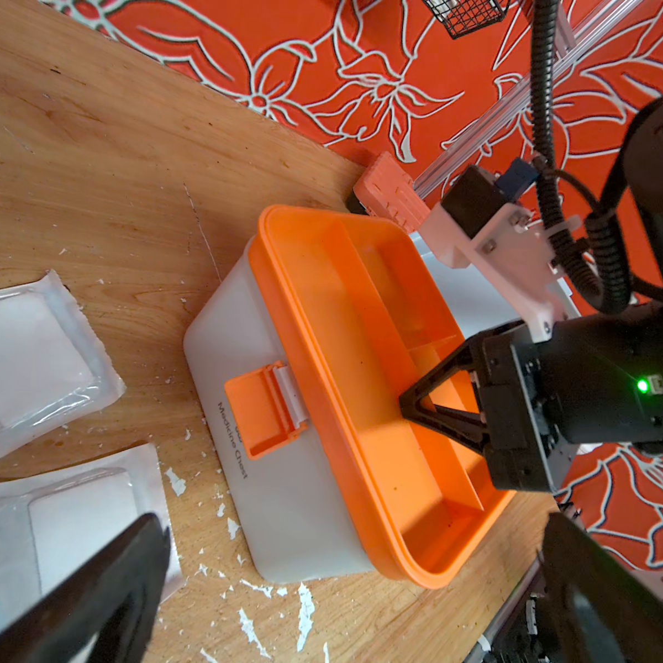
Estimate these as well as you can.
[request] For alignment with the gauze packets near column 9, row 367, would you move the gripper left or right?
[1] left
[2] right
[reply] [1] left
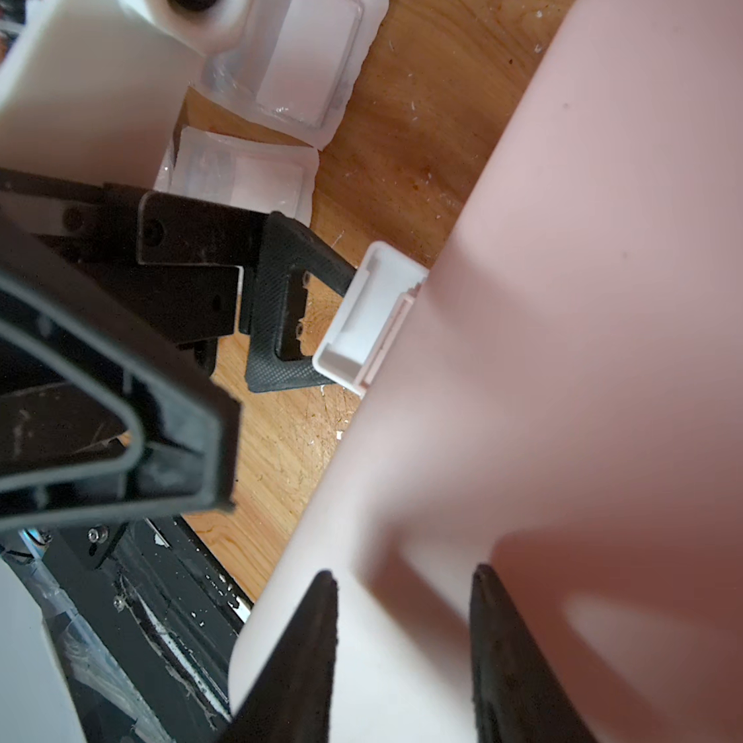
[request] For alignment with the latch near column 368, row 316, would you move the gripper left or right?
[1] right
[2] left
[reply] [2] left
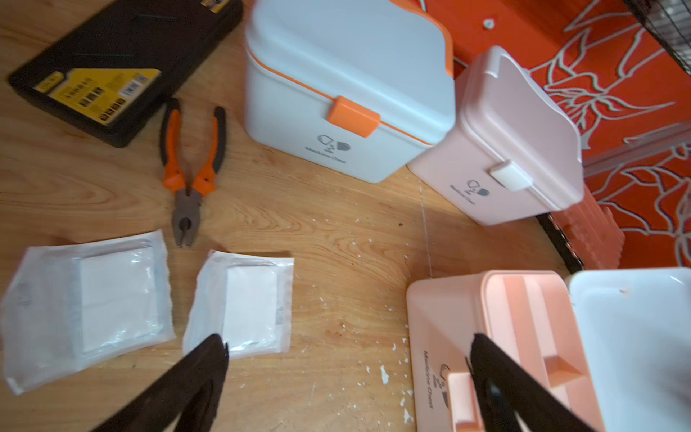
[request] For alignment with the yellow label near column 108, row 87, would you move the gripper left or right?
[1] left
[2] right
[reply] [1] left
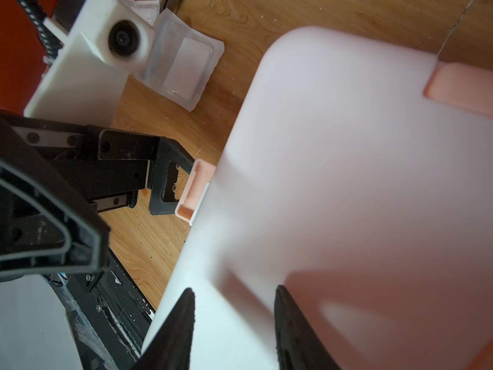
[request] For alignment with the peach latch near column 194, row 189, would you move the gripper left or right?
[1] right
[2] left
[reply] [2] left
